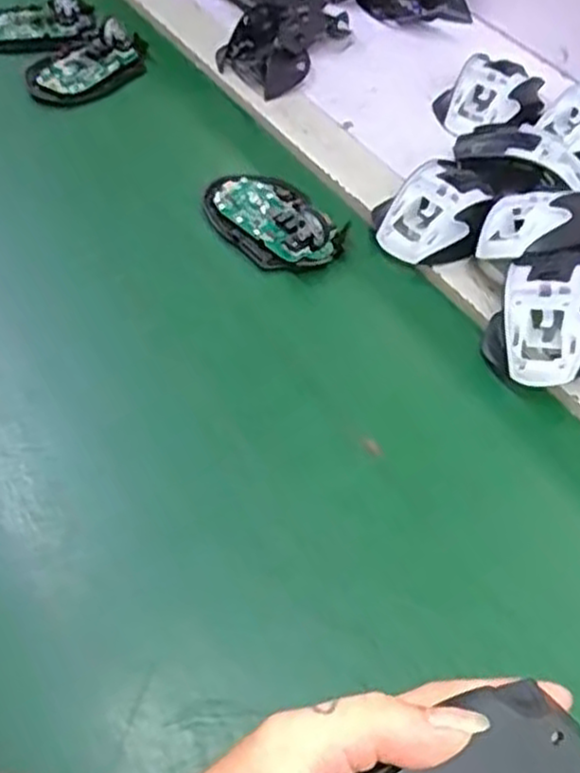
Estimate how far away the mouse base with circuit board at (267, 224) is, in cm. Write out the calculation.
Edge pixels: (211, 182), (331, 262)
Actual size ~ 10.2 cm
Size in the image = sqrt((331 - 211)**2 + (262 - 182)**2) = 144 px
Focal length ~ 760 px
Depth = focal length * actual size / size in the image = 760 * 10.2 / 144 = 53.8 cm
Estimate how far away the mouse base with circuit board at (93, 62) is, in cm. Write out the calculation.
Edge pixels: (34, 99), (138, 35)
Actual size ~ 10.3 cm
Size in the image = sqrt((138 - 34)**2 + (99 - 35)**2) = 122 px
Depth = focal length * actual size / size in the image = 760 * 10.3 / 122 = 64.2 cm
